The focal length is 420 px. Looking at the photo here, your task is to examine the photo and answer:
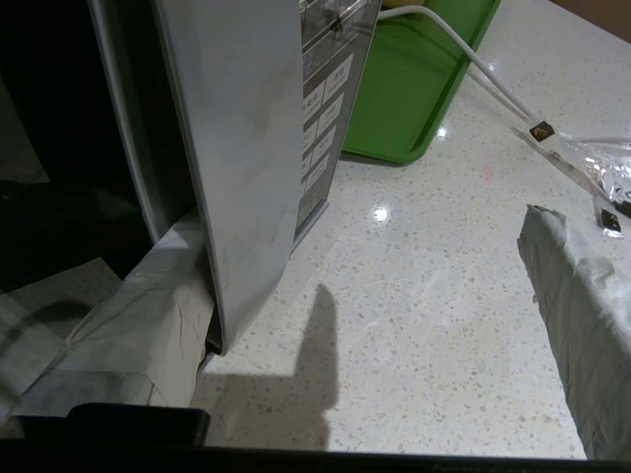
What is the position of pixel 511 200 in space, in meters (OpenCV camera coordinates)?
(0.165, -0.031, 0.349)

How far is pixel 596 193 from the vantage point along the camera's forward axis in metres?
0.368

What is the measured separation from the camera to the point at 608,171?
381mm

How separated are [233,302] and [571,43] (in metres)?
0.543

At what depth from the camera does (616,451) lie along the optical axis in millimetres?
75

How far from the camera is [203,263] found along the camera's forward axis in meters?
0.105

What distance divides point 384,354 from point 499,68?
33.8 cm

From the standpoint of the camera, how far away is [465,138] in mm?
374

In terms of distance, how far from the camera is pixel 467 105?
39.6 centimetres

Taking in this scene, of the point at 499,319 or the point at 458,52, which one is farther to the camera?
the point at 458,52

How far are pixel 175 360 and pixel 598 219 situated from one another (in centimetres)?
38.9

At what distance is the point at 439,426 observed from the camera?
0.816ft

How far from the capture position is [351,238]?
0.307 meters

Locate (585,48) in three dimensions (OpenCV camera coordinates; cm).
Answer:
(32.0, -22.2, 48.0)

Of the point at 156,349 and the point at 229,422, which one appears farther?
the point at 229,422

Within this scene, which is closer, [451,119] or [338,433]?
[338,433]

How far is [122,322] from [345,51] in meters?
0.119
